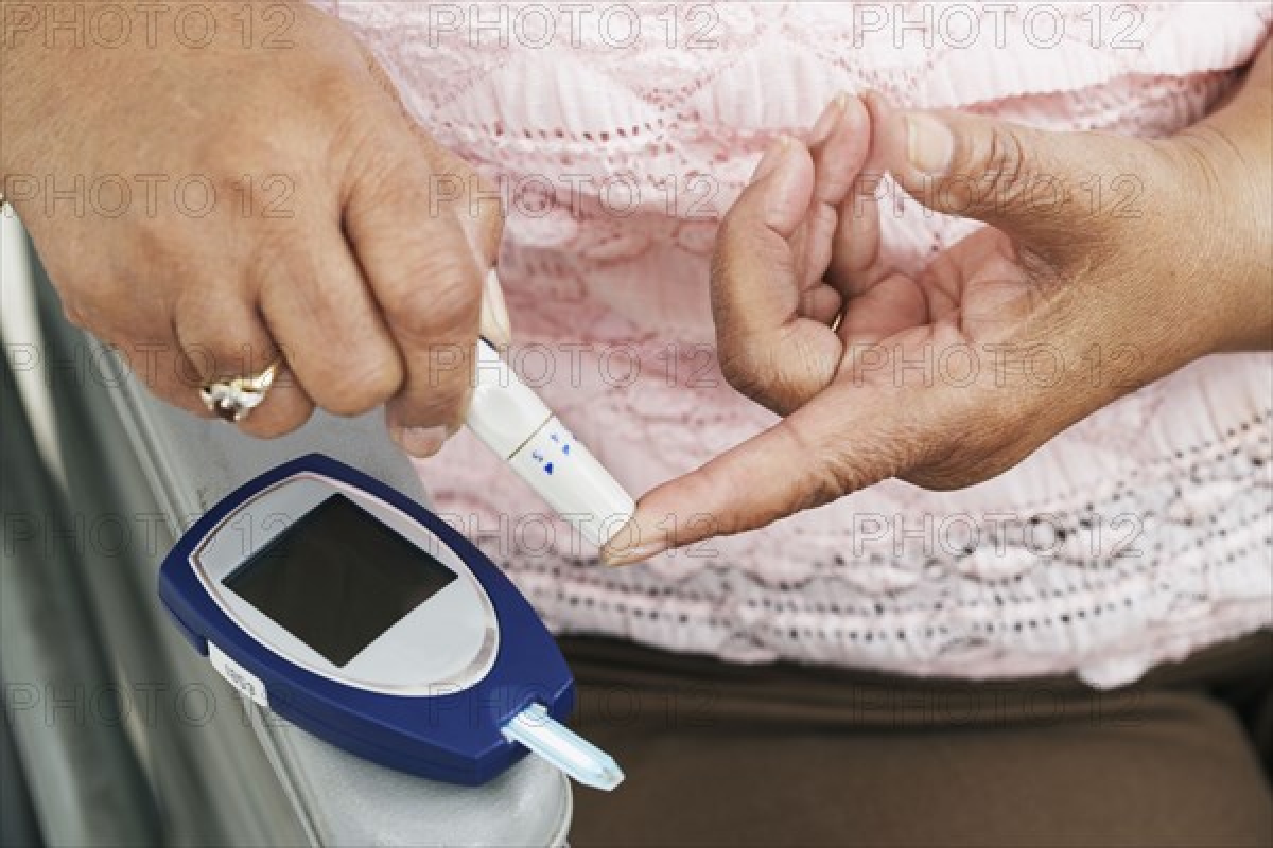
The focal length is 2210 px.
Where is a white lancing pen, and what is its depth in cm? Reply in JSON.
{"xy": [544, 450], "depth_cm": 49.0}
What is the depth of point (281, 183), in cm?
45.0
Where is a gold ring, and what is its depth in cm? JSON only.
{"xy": [238, 393], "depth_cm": 46.4}
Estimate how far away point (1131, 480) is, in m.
0.59
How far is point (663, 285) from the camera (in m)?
0.57
